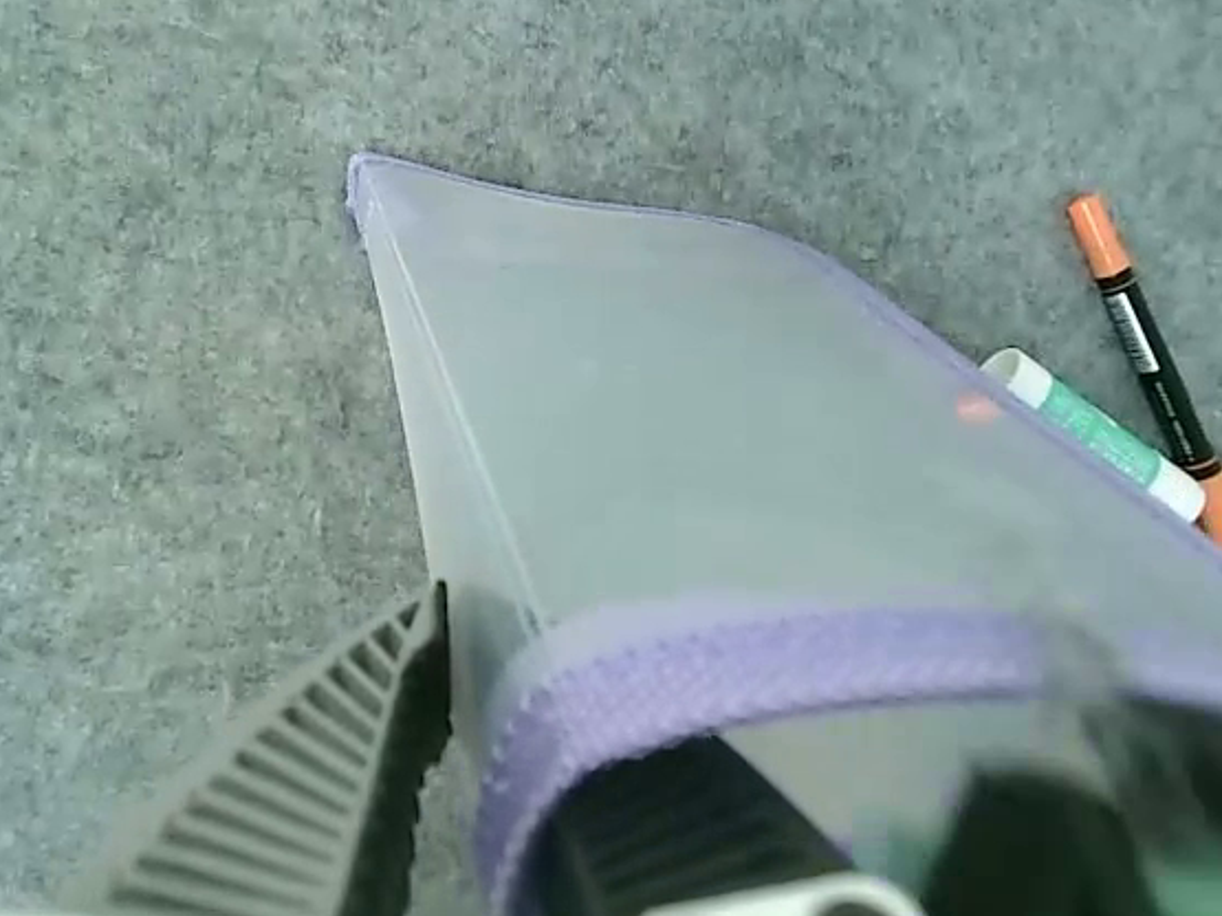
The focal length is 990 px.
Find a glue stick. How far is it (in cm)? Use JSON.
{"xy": [1099, 432], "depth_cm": 30.4}
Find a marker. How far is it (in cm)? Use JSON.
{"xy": [1141, 344], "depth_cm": 31.8}
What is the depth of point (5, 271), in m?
0.252
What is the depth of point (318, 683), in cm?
11.0
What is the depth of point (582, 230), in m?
0.254
